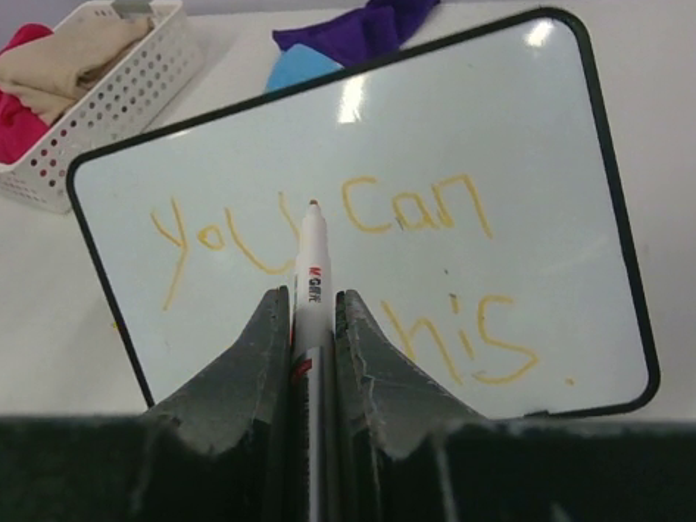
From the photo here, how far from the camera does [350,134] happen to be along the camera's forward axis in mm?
327

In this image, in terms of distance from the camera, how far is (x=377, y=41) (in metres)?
0.65

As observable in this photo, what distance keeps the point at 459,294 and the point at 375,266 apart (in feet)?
0.15

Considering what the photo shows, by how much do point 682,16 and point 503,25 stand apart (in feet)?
1.18

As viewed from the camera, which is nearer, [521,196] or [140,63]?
[521,196]

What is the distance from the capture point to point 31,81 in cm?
68.3

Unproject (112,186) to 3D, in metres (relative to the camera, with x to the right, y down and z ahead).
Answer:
(-0.139, -0.044, 0.367)

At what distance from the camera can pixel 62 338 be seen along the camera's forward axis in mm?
558

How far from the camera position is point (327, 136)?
0.33 m

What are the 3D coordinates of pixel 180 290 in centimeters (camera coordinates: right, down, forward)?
(-10.0, 1.7, 37.7)

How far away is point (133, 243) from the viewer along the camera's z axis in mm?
375

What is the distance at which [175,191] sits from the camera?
0.36 metres

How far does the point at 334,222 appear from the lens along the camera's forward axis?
34.3cm

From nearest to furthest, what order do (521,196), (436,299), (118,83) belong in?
(521,196) < (436,299) < (118,83)

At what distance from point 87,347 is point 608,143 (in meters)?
0.44

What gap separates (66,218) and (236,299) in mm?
392

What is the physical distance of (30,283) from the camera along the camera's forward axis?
0.62 meters

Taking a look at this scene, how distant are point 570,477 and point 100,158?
1.219ft

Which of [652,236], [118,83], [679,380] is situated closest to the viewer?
[679,380]

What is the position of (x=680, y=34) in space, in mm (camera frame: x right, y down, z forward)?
(285, -195, 545)

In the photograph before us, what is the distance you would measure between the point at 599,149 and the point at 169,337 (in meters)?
0.26

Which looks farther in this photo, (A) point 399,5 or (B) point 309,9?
(B) point 309,9

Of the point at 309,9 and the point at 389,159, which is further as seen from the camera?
the point at 309,9
